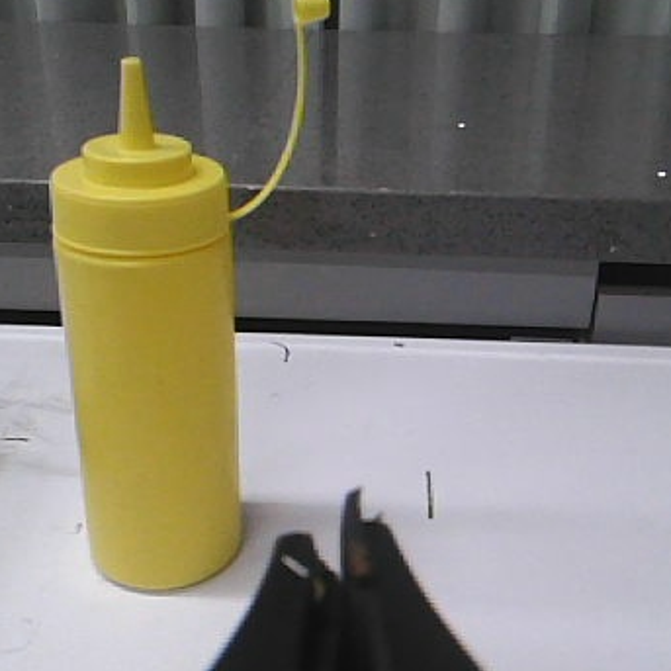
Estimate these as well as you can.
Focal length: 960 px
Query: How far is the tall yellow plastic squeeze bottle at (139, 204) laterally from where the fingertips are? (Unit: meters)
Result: 0.064 m to the left
